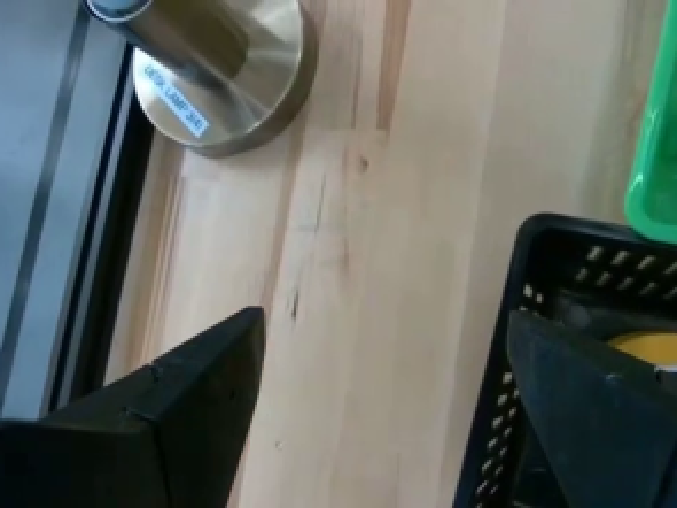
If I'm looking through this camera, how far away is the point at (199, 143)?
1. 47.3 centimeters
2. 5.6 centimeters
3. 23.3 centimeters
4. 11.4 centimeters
3
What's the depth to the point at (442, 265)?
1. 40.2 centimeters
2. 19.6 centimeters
2
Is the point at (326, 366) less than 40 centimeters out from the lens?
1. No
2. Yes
2
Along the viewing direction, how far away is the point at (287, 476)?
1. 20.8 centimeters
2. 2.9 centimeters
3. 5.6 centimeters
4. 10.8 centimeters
1
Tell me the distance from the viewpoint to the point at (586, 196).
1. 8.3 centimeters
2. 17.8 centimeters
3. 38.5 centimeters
2
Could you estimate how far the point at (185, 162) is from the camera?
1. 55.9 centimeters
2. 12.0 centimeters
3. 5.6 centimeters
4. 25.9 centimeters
4
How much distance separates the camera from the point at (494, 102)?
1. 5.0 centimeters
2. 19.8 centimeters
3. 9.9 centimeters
2
